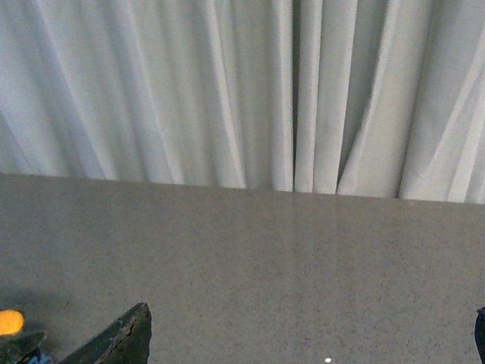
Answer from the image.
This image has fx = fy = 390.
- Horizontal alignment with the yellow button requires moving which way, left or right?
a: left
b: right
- a
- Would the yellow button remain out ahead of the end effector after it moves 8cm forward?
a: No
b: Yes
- b
